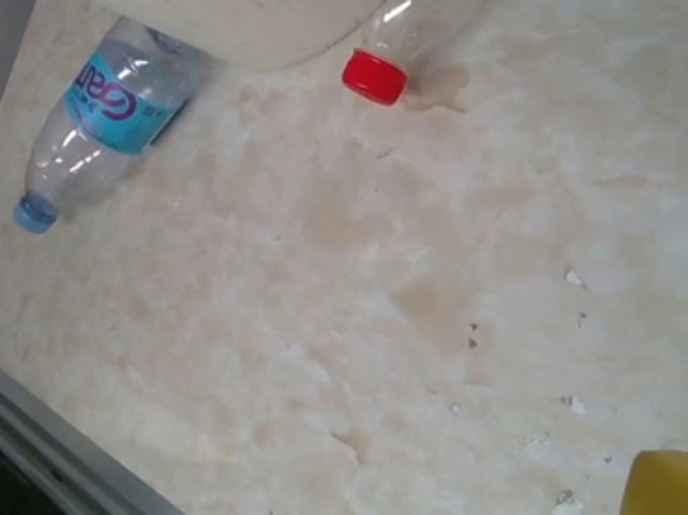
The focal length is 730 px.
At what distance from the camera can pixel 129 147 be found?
504 millimetres

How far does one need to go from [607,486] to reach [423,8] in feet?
0.86

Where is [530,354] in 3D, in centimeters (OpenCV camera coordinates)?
(8.2, 4.2, 33.9)

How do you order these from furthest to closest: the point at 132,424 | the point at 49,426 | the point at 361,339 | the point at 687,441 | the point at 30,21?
1. the point at 30,21
2. the point at 49,426
3. the point at 132,424
4. the point at 361,339
5. the point at 687,441

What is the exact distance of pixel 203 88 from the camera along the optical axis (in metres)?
0.52

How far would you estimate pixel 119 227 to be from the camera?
541 millimetres

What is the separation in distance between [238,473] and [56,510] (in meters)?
0.17

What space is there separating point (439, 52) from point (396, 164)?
0.07 m

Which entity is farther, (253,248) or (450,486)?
(253,248)

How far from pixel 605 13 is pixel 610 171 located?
0.08 meters

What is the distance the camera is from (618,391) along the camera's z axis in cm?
31.6

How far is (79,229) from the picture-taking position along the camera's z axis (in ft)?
1.88

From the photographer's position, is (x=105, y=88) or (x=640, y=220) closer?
(x=640, y=220)

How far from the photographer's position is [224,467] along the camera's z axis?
1.412 ft

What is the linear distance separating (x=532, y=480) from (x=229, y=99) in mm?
310

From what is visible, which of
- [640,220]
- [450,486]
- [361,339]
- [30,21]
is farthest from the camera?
[30,21]

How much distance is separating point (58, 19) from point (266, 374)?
0.46 metres

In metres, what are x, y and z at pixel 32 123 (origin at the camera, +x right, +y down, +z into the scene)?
(-0.296, -0.127, 0.662)

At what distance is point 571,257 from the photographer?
338 mm

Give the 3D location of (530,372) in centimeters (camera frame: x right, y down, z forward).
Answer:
(8.1, 5.0, 33.8)

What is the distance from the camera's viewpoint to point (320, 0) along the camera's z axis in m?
0.42

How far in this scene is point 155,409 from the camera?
47.6cm

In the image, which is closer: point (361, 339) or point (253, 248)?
point (361, 339)
